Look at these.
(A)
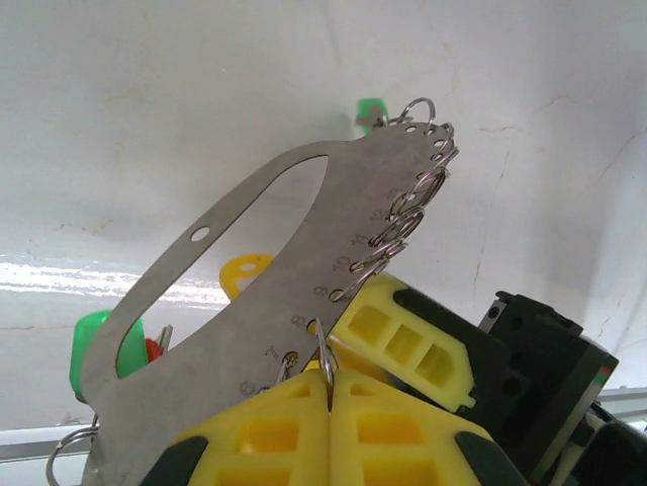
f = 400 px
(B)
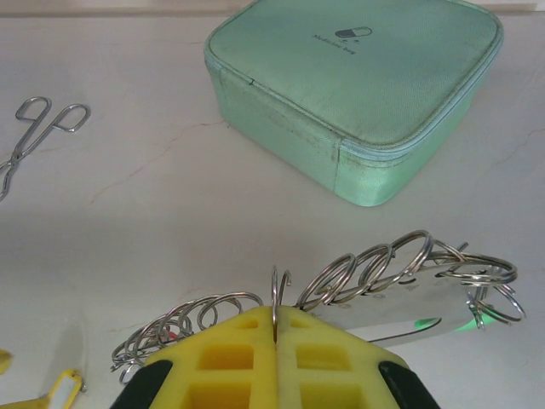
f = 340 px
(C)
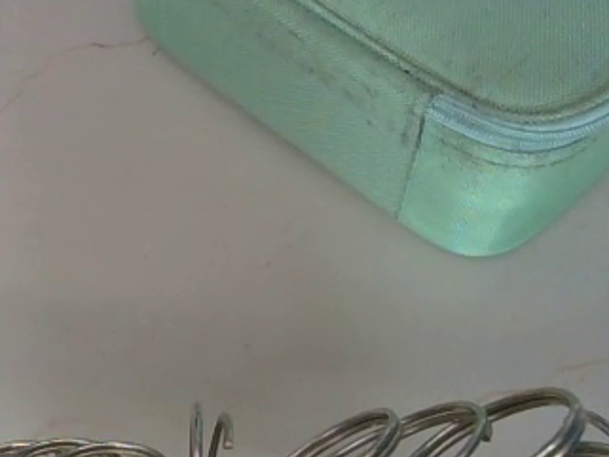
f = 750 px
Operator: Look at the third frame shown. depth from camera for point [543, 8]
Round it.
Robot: 30 cm
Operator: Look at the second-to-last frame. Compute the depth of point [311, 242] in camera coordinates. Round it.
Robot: 33 cm
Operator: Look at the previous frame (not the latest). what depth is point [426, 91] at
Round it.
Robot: 29 cm
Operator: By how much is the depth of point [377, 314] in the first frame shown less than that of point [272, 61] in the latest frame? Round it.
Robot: 21 cm
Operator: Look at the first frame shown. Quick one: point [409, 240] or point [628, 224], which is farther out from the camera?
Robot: point [628, 224]
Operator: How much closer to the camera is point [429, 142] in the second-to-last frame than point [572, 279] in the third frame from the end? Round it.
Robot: 8 cm
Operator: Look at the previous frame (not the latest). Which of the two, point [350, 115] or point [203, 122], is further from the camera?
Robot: point [203, 122]
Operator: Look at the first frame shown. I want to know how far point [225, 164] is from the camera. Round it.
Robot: 20 cm
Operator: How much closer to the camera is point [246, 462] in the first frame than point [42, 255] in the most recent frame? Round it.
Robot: 28 cm
